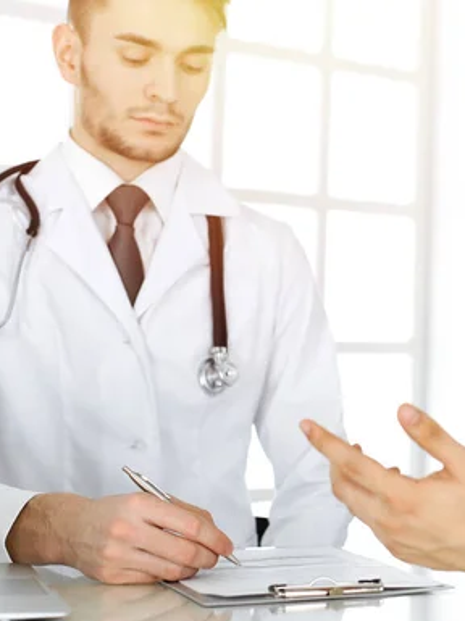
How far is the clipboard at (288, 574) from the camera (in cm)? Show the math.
Endpoints: (170, 588), (423, 574)
Actual size ~ 24.3 cm
Size in the image = sqrt((423 - 170)**2 + (588 - 574)**2) = 253 px
Focal length ~ 1110 px
Depth = focal length * actual size / size in the image = 1110 * 24.3 / 253 = 106.6 cm
